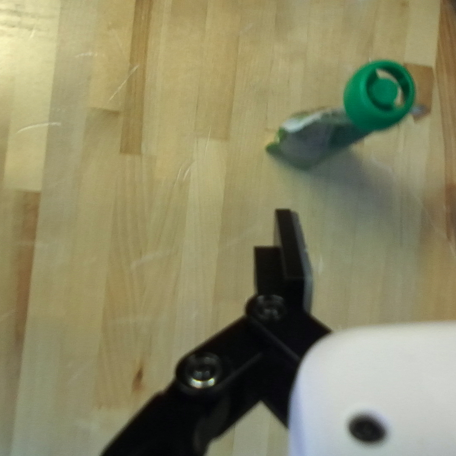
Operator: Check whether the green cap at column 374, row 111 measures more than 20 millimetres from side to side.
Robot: yes
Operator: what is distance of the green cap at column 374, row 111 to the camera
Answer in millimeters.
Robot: 207 millimetres
